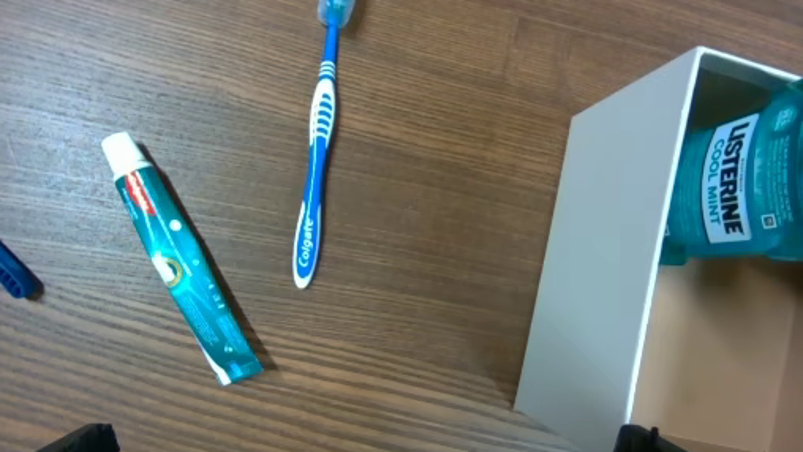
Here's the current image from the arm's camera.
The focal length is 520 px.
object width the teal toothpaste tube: 0.025 m.
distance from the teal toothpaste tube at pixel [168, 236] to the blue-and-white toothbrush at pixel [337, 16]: 0.153 m.
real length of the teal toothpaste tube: 0.143 m.
